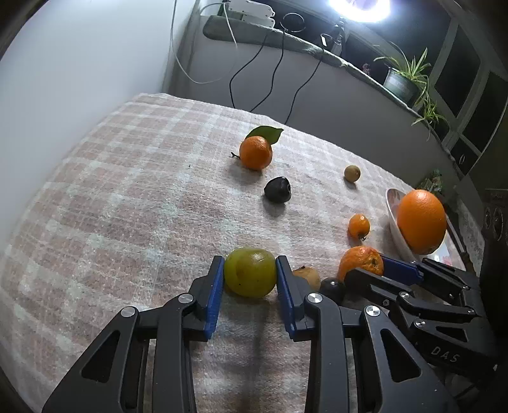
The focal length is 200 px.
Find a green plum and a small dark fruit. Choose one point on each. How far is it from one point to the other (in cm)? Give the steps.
Green plum: pixel (250, 272), depth ≈ 10.7 cm
Small dark fruit: pixel (332, 287), depth ≈ 12.3 cm
Offset in the image plane ≈ 6.2 cm
Depth offset = 12.3 − 10.7 = 1.6 cm
Total distance = √(offset in the image plane² + depth offset²) = √(6.2² + 1.6²) = 6.4 cm
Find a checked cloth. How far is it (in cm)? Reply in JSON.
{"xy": [127, 203], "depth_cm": 13.3}
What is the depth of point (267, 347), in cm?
9.9
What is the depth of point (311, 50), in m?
0.397
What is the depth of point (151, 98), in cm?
26.4
